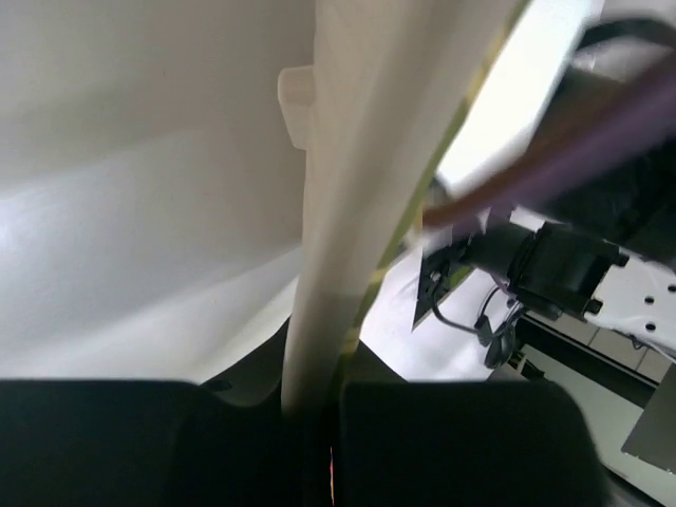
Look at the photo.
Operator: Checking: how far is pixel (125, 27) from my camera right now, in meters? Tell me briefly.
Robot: From the viewpoint of this photo, pixel (125, 27) is 0.151 m away.
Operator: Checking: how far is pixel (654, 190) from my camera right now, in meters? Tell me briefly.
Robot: From the viewpoint of this photo, pixel (654, 190) is 0.136 m away.
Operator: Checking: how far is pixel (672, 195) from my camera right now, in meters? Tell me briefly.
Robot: From the viewpoint of this photo, pixel (672, 195) is 0.135 m away.
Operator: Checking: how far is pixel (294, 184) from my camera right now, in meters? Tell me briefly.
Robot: From the viewpoint of this photo, pixel (294, 184) is 0.249 m away.
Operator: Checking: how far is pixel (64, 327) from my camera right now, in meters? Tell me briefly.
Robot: From the viewpoint of this photo, pixel (64, 327) is 0.183 m away.
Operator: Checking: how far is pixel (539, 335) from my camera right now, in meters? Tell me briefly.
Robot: From the viewpoint of this photo, pixel (539, 335) is 3.414 m away.
